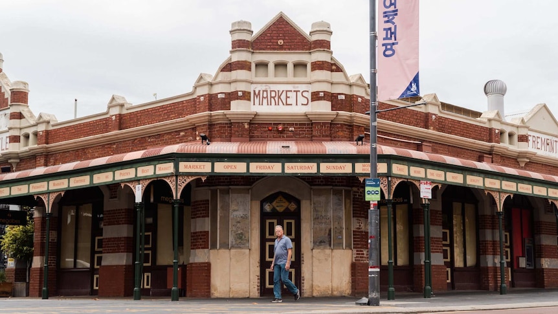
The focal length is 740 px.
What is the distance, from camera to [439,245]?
2442 centimetres

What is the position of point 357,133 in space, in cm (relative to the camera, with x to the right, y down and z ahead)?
(232, -71, 2184)

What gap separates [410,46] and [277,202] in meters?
6.47

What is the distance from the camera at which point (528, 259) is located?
2884 cm

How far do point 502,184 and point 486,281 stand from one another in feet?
14.8

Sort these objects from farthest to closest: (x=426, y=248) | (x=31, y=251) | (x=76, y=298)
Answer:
(x=31, y=251) > (x=76, y=298) > (x=426, y=248)

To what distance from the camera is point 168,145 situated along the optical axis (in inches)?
898

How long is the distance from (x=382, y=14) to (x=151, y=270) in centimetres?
1119

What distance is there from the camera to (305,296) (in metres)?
20.7

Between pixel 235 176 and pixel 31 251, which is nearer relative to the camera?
pixel 235 176

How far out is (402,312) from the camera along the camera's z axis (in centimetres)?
1466

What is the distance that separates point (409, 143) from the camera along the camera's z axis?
2377 centimetres

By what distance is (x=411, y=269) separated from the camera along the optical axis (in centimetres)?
2391

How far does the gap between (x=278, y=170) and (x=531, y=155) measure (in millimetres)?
13138

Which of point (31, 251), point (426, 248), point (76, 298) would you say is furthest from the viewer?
point (31, 251)

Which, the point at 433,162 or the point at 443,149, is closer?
the point at 433,162

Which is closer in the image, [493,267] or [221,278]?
[221,278]

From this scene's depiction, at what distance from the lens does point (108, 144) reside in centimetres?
2480

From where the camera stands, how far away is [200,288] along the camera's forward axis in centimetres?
2091

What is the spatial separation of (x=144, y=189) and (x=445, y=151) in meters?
10.6

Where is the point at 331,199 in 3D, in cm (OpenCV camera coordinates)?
(149, 120, 2116)

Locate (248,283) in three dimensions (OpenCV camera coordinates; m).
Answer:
(-0.86, 3.53, 20.75)

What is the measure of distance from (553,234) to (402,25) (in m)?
15.7
